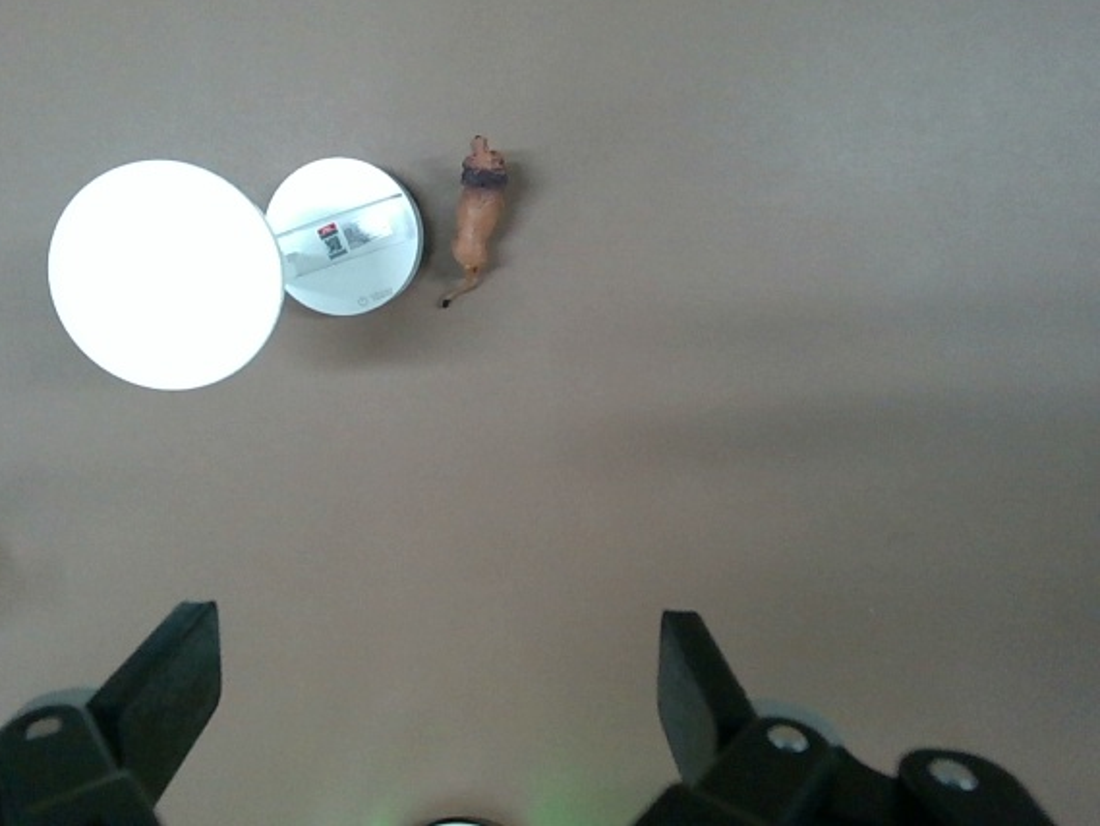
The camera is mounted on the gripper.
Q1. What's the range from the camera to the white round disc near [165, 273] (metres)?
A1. The depth is 0.381 m.

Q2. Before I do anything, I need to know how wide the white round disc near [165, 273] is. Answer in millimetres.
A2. Looks like 117 mm.

